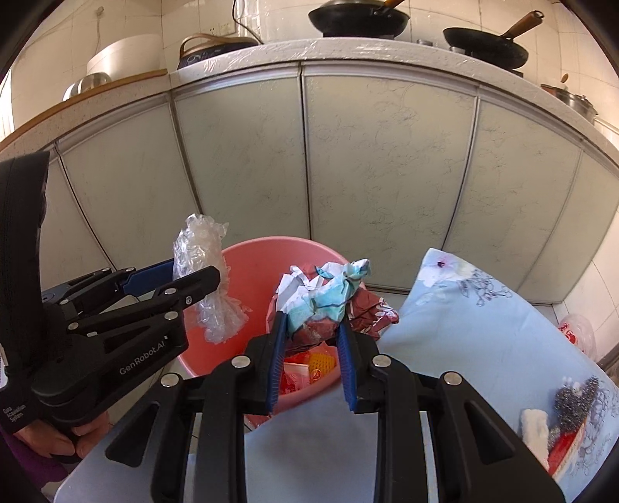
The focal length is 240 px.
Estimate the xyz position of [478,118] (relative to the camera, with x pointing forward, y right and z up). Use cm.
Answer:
(36.6, 37.6, 30.5)

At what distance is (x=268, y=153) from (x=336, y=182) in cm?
19.1

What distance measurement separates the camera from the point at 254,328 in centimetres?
39.0

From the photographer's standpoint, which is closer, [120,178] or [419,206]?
[120,178]

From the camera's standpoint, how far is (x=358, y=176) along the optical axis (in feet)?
1.814

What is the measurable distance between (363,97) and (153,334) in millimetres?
535

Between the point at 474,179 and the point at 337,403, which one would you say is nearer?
the point at 337,403

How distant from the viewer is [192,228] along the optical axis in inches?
6.71

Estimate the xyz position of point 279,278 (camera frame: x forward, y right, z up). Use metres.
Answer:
(0.361, -0.048, -0.034)

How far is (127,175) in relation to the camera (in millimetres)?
427

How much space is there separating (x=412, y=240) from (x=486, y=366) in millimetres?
498

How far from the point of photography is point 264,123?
1.665 ft

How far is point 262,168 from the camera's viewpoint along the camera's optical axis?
598 mm

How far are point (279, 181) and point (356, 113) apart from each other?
0.270 meters

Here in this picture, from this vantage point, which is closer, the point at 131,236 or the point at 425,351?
the point at 425,351

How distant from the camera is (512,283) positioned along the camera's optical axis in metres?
0.629

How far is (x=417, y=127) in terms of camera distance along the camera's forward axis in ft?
1.417

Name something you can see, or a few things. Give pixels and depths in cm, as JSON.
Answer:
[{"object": "light blue floral cloth", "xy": [483, 329], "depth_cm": 20.7}, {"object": "basin", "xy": [240, 263], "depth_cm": 33.2}]
